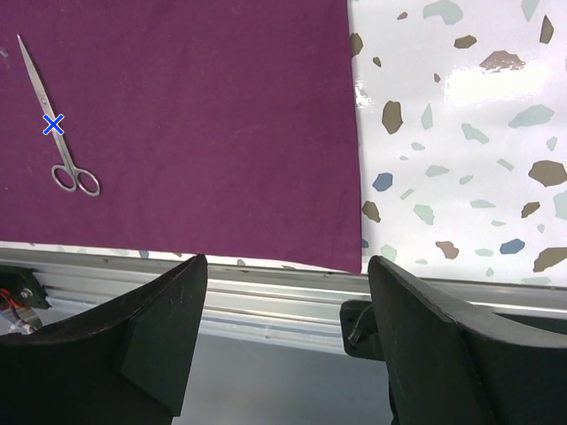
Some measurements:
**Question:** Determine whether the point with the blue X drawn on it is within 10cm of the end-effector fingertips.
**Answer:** No

